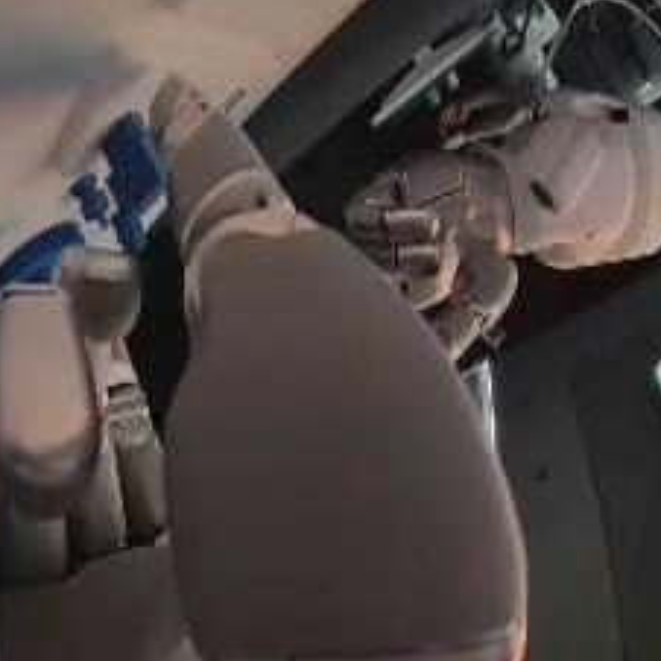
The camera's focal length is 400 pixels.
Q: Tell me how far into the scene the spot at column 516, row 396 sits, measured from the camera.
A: 261.5 centimetres
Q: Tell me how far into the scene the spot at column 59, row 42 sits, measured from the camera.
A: 7.1 centimetres
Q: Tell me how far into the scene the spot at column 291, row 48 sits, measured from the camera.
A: 18.7 centimetres
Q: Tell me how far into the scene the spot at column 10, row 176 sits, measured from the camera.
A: 9.8 centimetres
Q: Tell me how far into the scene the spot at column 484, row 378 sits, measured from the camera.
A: 286.0 centimetres
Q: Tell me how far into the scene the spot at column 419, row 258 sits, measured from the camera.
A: 23.3 centimetres
